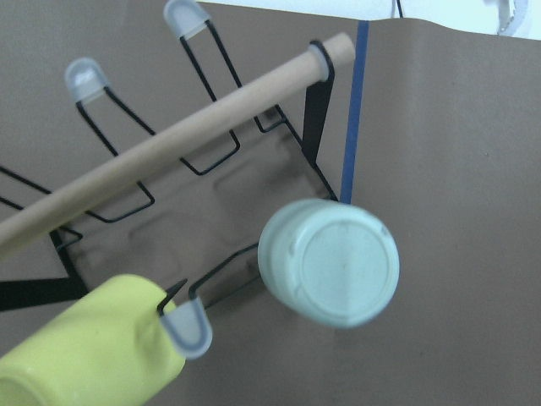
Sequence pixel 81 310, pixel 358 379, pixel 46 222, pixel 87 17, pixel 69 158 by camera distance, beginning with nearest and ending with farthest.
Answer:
pixel 46 222 < pixel 81 310 < pixel 358 379 < pixel 69 158 < pixel 87 17

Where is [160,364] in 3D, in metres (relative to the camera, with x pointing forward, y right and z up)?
(0.217, -0.061, -0.088)

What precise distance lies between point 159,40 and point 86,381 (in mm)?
314

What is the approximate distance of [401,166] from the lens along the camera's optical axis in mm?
352

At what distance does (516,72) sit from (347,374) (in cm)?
31.2

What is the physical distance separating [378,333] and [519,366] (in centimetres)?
11.8

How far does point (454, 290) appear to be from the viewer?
1.098 ft

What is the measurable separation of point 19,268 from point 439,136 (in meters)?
0.392

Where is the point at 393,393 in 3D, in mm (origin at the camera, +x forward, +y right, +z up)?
(323, 101, -155)

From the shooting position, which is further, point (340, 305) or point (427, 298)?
point (427, 298)

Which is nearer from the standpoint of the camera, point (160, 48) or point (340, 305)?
point (340, 305)

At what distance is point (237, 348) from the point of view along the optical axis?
333 mm

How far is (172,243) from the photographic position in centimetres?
34.7

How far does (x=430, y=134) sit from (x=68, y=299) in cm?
33.8

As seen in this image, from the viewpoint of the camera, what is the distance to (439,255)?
34.0cm

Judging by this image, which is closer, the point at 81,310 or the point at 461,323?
the point at 81,310

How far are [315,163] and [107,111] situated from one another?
202 mm

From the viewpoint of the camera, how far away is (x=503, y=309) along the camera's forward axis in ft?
1.085

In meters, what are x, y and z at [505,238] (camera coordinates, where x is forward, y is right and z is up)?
(0.340, 0.203, -0.028)

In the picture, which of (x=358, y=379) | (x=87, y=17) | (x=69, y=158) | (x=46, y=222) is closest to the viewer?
(x=46, y=222)

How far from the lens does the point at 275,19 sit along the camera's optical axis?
0.380m

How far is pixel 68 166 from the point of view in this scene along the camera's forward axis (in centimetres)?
36.3

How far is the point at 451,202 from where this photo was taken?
346 millimetres
